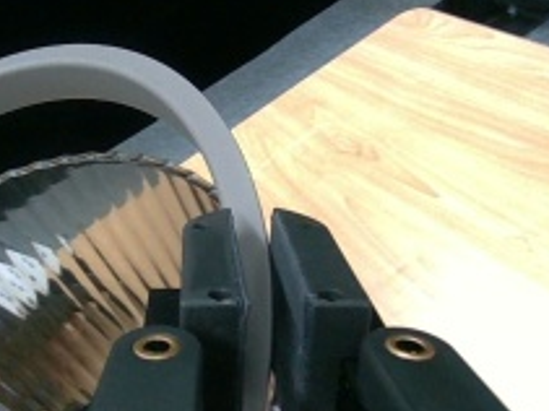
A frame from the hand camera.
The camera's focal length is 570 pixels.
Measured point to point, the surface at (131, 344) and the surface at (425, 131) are 504 mm apart.
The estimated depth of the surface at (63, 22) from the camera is 1170 mm.
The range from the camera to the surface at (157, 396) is 61 mm.
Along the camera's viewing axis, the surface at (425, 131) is 543 mm out.
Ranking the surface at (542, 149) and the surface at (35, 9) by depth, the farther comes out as the surface at (35, 9).
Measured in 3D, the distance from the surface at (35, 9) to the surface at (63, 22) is 66 mm.
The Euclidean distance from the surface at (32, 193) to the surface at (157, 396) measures 172 mm.
